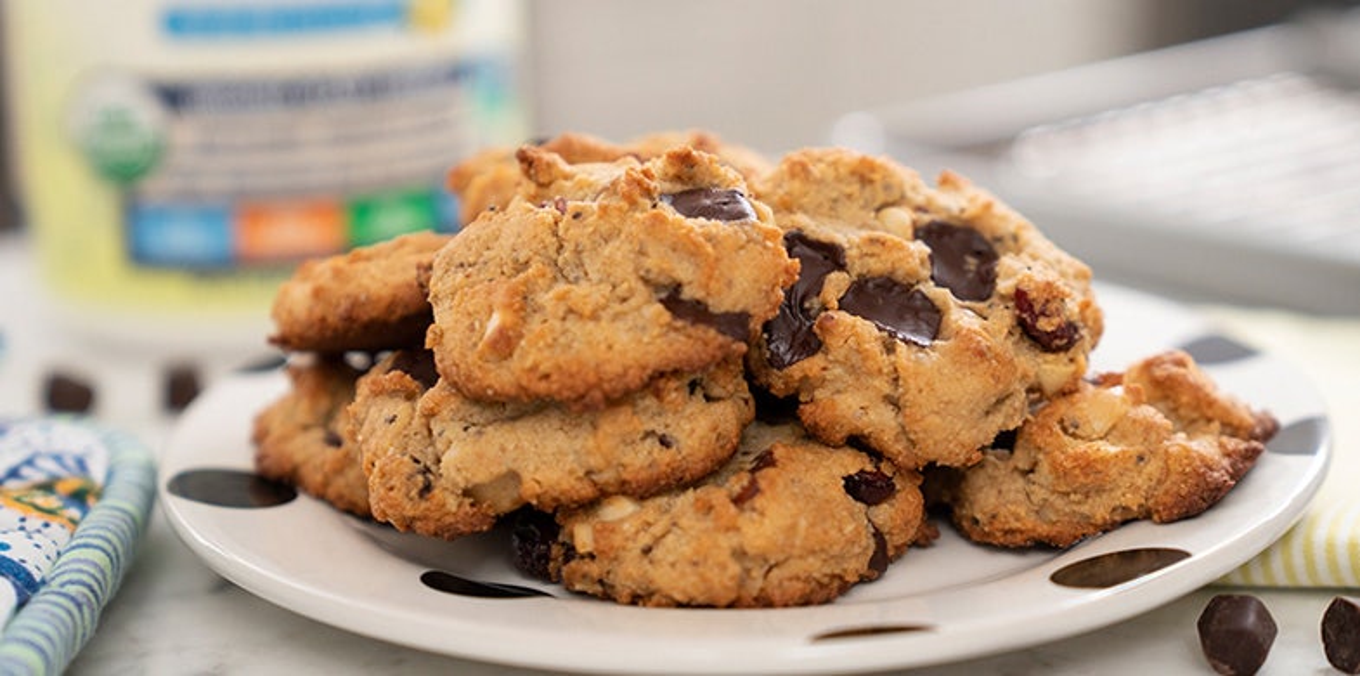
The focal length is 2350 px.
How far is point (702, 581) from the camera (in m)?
0.373
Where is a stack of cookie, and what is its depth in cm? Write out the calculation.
Location: (726, 377)
Edges: (276, 342), (1267, 418)
Size in pixels = sqrt((1267 - 276)**2 + (418 - 342)**2) = 994 px
Actual size ~ 16.5 cm
Distance from the camera = focal length * actual size / size in pixels = 2350 * 16.5 / 994 = 39.0 cm
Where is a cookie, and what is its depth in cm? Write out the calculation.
Location: (742, 531)
Edges: (517, 562), (922, 503)
Size in pixels = sqrt((922 - 517)**2 + (562 - 503)**2) = 409 px
Actual size ~ 6.6 cm
Distance from the camera = focal length * actual size / size in pixels = 2350 * 6.6 / 409 = 37.9 cm
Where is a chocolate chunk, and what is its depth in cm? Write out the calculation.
Location: (801, 300)
Edges: (782, 368), (818, 241)
Size in pixels = sqrt((818 - 782)**2 + (368 - 241)**2) = 132 px
Actual size ~ 2.2 cm
Distance from the camera = focal length * actual size / size in pixels = 2350 * 2.2 / 132 = 39.2 cm
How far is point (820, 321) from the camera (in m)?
0.393
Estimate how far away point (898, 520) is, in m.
0.391
